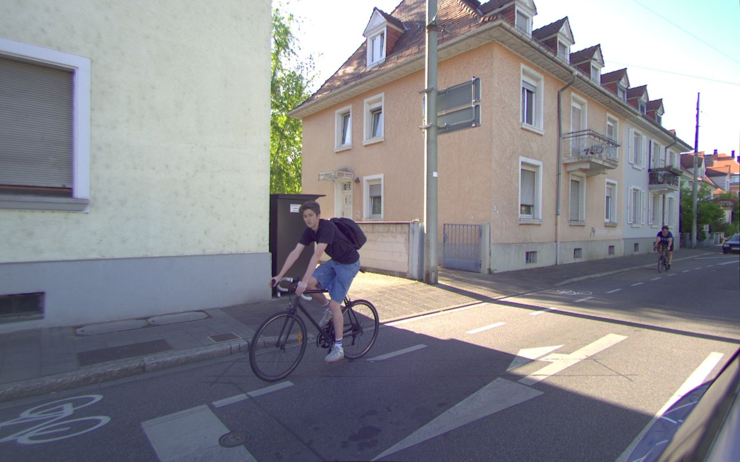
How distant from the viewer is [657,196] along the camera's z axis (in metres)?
24.9

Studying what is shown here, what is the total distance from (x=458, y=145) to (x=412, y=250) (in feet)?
16.0

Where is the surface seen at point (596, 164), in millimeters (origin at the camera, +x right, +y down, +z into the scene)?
(9930, -2564, 16447)

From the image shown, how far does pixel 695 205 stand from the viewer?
30.9 meters

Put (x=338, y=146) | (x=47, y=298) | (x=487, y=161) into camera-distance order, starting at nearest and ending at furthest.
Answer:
(x=47, y=298), (x=487, y=161), (x=338, y=146)

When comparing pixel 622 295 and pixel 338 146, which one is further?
pixel 338 146

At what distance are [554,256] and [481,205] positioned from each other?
4.63 meters

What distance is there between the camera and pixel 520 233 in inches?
521

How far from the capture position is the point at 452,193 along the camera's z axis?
43.7 feet

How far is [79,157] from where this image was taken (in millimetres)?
5363

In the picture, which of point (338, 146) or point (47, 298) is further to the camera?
point (338, 146)

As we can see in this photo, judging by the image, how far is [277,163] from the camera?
2817 cm

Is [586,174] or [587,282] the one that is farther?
[586,174]

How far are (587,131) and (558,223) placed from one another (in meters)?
3.55

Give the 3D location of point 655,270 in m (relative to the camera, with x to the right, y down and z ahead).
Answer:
(10.60, 1.55, 13.98)

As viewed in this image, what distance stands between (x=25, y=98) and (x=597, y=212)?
19.9 metres

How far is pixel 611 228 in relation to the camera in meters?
19.0

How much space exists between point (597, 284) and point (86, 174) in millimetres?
11736

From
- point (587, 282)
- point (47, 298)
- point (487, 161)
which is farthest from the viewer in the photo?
point (487, 161)

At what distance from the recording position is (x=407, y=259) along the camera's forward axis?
1020cm

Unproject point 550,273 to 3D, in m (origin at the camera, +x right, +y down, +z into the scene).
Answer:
(5.80, 1.41, 11.96)

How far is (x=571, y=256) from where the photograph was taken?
15.9 meters

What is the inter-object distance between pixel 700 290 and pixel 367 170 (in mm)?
11643
